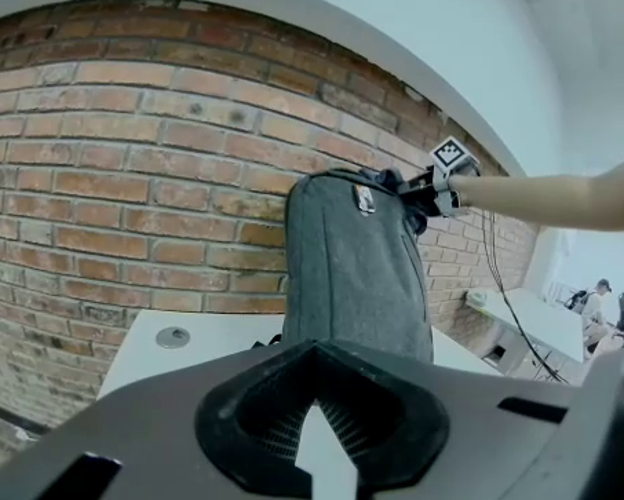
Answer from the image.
nearest pick (the surface at (278, 296), the surface at (292, 88)): surface at (292, 88)
the surface at (164, 123) depth value (centimetres): 31
depth gap the surface at (223, 212) vs the surface at (380, 255) (centimetres): 5
depth reading for the surface at (204, 307) (centimetres): 45
the surface at (152, 116) depth from viewpoint (centimetres): 30
